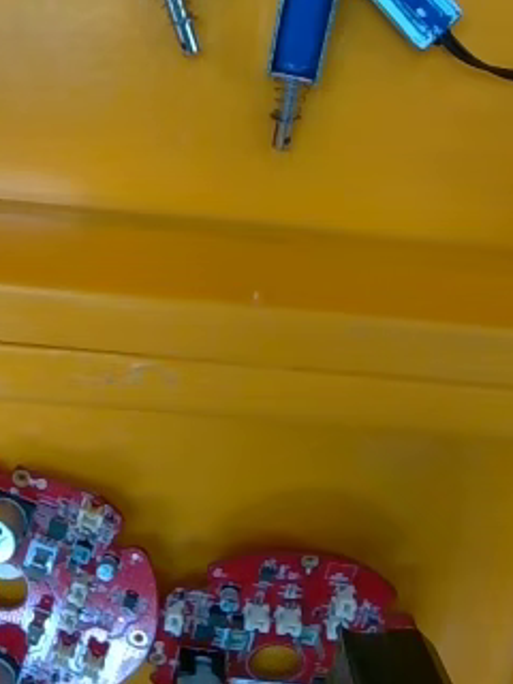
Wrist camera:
The spot at pixel (216, 225) is less than 50 centimetres from camera, true?
a. No b. Yes
b
I need the actual distance from the spot at pixel (259, 620) to the spot at pixel (400, 610), not the on-screen one.
a. 5.6 centimetres b. 3.4 centimetres c. 1.3 centimetres d. 2.1 centimetres
a
Distance from the spot at pixel (402, 144) to the spot at pixel (437, 193), in centimetres?
1.9 centimetres
So how far away from us is the spot at pixel (437, 193) in this picture?
a. 26.6 centimetres b. 12.2 centimetres c. 127.3 centimetres d. 58.2 centimetres
a
In this picture, how far from the camera is the spot at pixel (400, 610)?
a. 69.7 centimetres b. 32.0 centimetres c. 21.7 centimetres d. 47.2 centimetres
b
depth of the spot at pixel (88, 400)
a. 11.3 centimetres b. 20.7 centimetres
b
Which object, the spot at pixel (302, 417) or the spot at pixel (402, 144), has more distance to the camera?
a. the spot at pixel (302, 417) b. the spot at pixel (402, 144)
b
